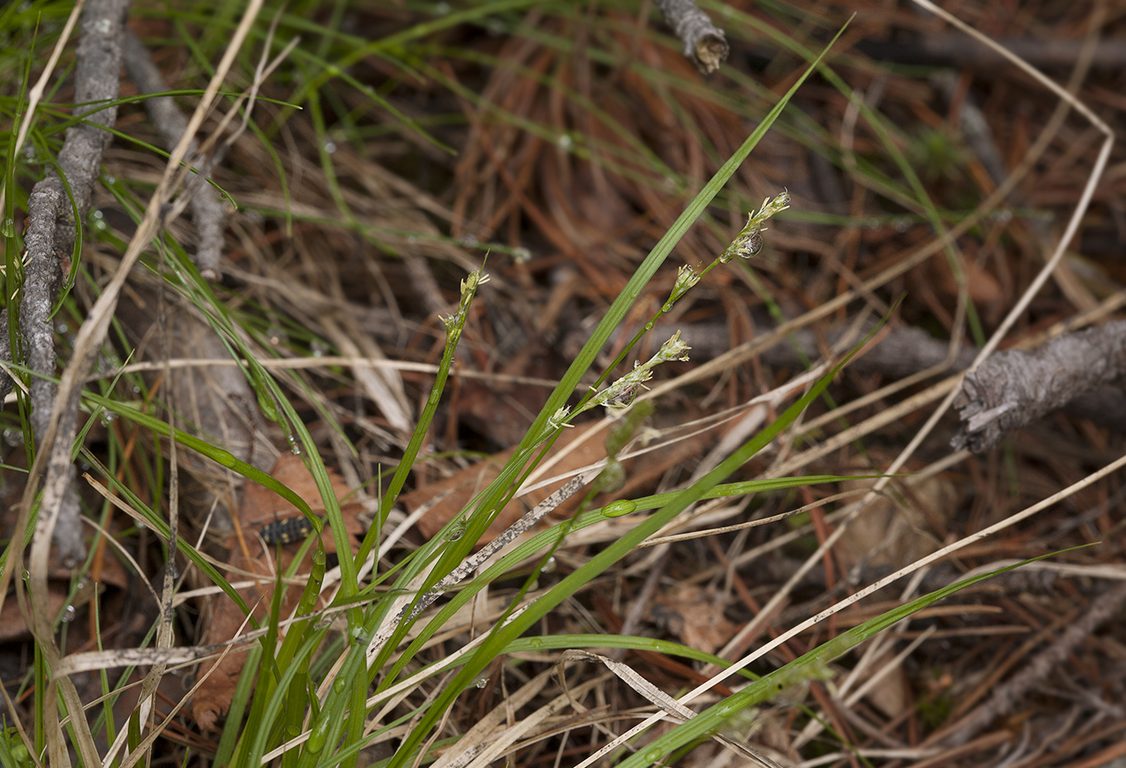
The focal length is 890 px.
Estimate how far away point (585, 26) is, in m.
0.249
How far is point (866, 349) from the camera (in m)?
0.210
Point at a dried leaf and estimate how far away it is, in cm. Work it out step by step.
Pixel: (563, 467)
Opposite edges: (408, 508), (712, 438)
Span in pixels = √((712 - 408)² + (508 - 438)²) = 312 px
Real span ≈ 6.5 cm
Depth = focal length × real span / span in pixels = 890 × 6.5 / 312 = 18.5 cm
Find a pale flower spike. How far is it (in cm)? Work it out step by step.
Pixel: (638, 376)
Opposite edges: (582, 409), (684, 342)
Span in pixels = √((684 - 582)² + (409 - 342)²) = 122 px
Real span ≈ 1.7 cm
Depth = focal length × real span / span in pixels = 890 × 1.7 / 122 = 12.4 cm
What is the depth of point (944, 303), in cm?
23.6
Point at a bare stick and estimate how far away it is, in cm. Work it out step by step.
Pixel: (172, 135)
Opposite edges: (130, 30), (219, 275)
Span in pixels = √((219 - 130)² + (275 - 30)²) = 261 px
Real span ≈ 5.5 cm
Depth = focal length × real span / span in pixels = 890 × 5.5 / 261 = 18.8 cm
